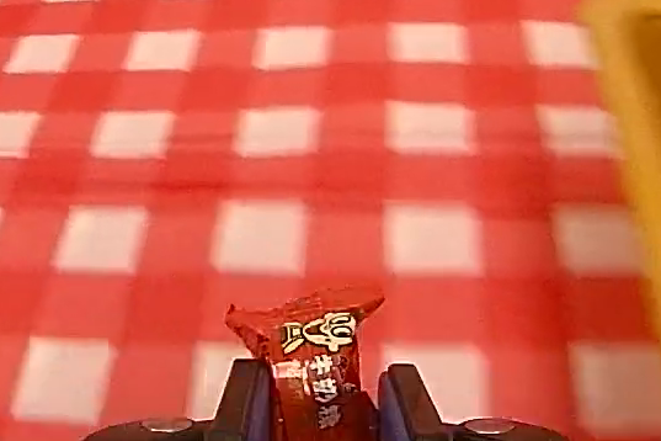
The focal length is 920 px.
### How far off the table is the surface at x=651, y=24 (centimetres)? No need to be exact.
6 cm.

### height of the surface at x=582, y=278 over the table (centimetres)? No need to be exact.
0 cm.

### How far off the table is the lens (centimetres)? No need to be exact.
22 cm.

